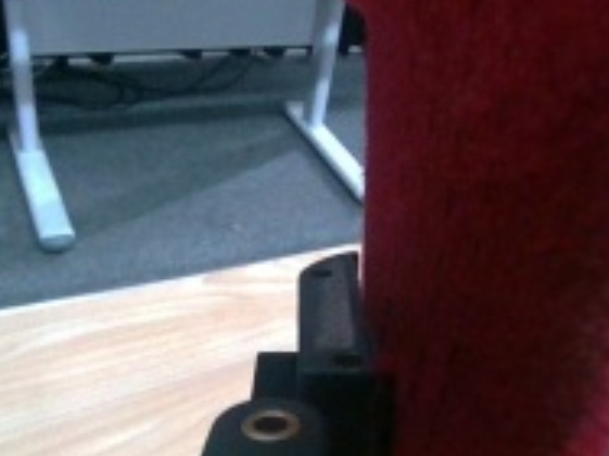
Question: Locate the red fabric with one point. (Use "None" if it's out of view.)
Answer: x=548, y=226

